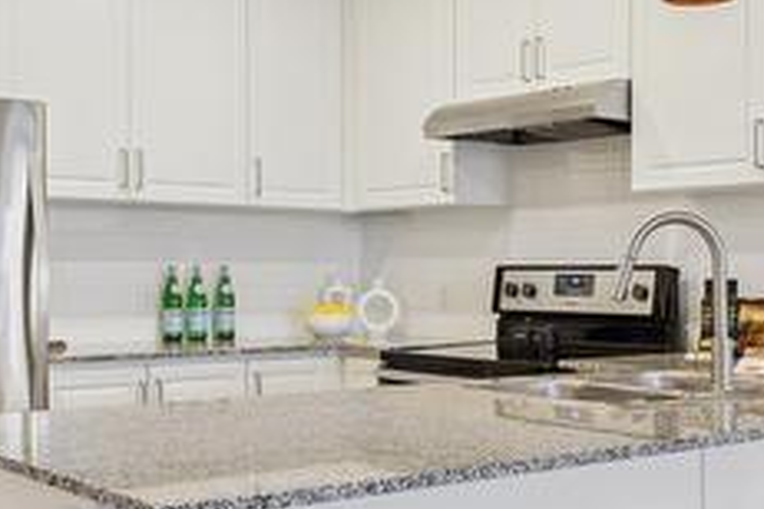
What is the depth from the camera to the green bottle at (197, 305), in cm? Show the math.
Opposite edges: (197, 264), (197, 346)
Actual span across the line of sight: about 30.7 cm
Span in the image = 346 - 264 = 82 px
Focal length: about 1200 px
Distance from the camera = focal length * actual span / span in the image = 1200 * 30.7 / 82 = 449.3 cm
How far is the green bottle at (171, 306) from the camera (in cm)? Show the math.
Opposite edges: (171, 263), (171, 348)
Actual span across the line of sight: about 31.4 cm
Span in the image = 348 - 263 = 85 px
Distance from the camera = focal length * actual span / span in the image = 1200 * 31.4 / 85 = 443.3 cm
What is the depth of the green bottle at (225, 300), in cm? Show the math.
Opposite edges: (224, 264), (224, 347)
Actual span across the line of sight: about 31.6 cm
Span in the image = 347 - 264 = 83 px
Distance from the camera = focal length * actual span / span in the image = 1200 * 31.6 / 83 = 456.9 cm
